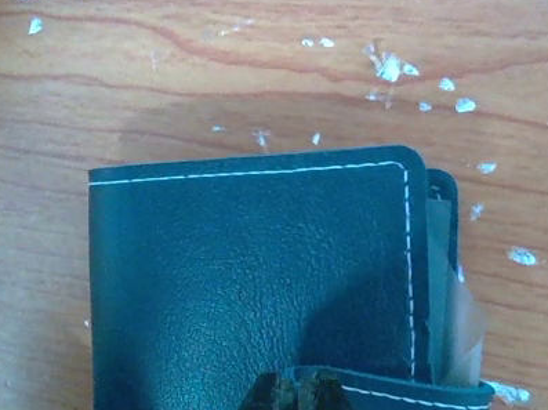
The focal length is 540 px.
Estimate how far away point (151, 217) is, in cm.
11.0
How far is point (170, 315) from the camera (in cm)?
10.9
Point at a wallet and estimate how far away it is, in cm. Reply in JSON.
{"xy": [297, 264], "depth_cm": 10.1}
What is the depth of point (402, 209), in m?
0.095
